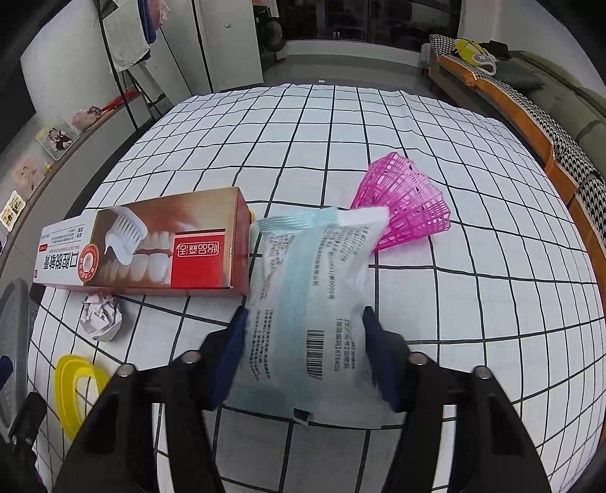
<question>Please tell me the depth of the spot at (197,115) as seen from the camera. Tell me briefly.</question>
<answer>Looking through the camera, the spot at (197,115) is about 29.2 centimetres away.</answer>
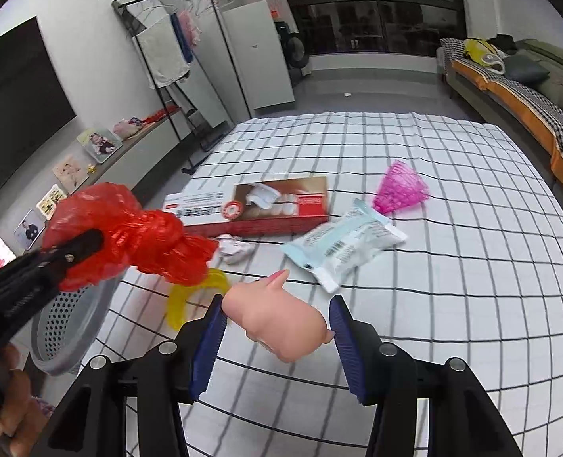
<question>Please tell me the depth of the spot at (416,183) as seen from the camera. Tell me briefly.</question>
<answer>Looking through the camera, the spot at (416,183) is about 24.1 centimetres away.</answer>
